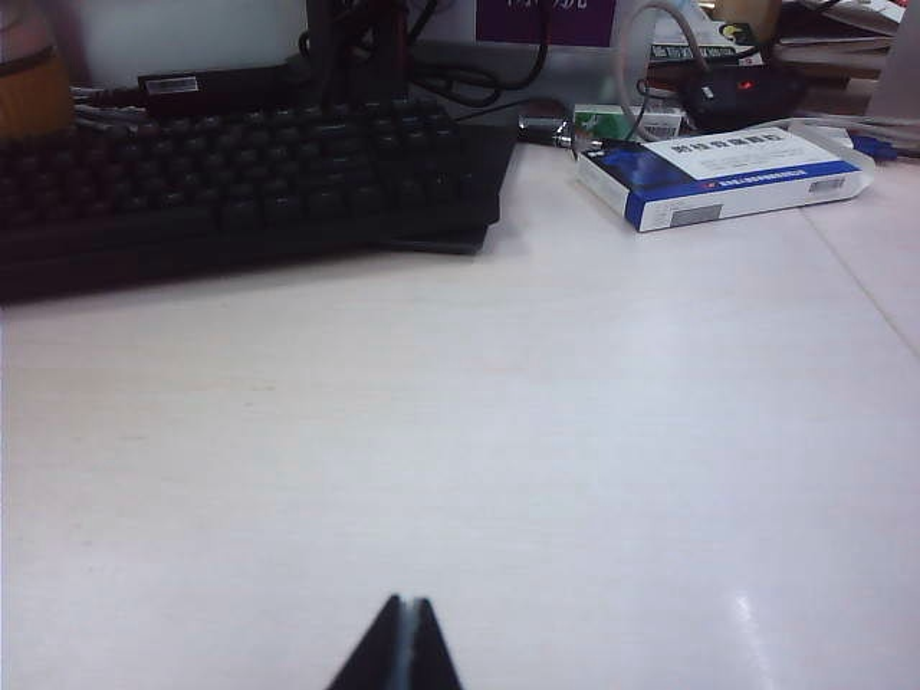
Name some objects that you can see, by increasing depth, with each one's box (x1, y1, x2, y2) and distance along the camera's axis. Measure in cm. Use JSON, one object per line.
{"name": "black keyboard", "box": [0, 101, 513, 302], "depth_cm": 36.9}
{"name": "blue white medicine box", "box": [578, 128, 868, 231], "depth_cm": 45.8}
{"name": "black monitor stand", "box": [306, 0, 407, 105], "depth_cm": 49.0}
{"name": "black power adapter", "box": [138, 65, 293, 118], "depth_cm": 53.4}
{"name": "white cable", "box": [612, 0, 710, 141], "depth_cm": 54.1}
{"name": "black cable", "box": [73, 88, 147, 108], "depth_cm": 54.7}
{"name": "black cable", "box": [410, 0, 549, 108], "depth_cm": 55.0}
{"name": "black electronic device", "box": [678, 65, 808, 132], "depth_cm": 56.4}
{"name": "white cable", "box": [750, 116, 920, 144], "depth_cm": 56.5}
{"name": "green white small box", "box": [574, 104, 684, 139], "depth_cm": 56.7}

